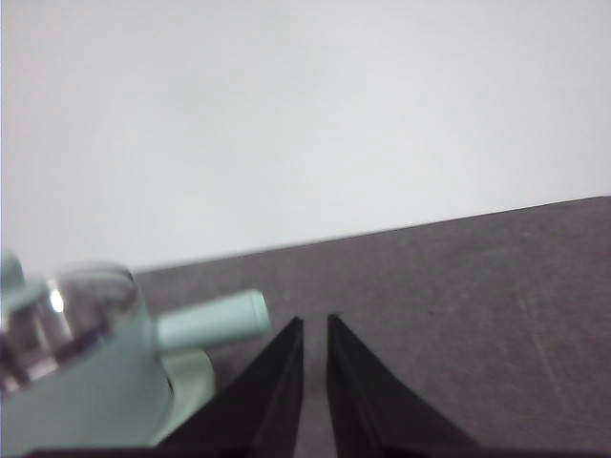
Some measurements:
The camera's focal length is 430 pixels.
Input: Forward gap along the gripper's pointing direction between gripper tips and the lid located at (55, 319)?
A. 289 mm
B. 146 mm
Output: B
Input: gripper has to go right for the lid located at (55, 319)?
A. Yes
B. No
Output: B
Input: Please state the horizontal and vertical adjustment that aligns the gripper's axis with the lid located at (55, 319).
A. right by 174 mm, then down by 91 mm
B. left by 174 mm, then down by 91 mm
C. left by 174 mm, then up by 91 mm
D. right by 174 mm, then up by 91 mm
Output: B
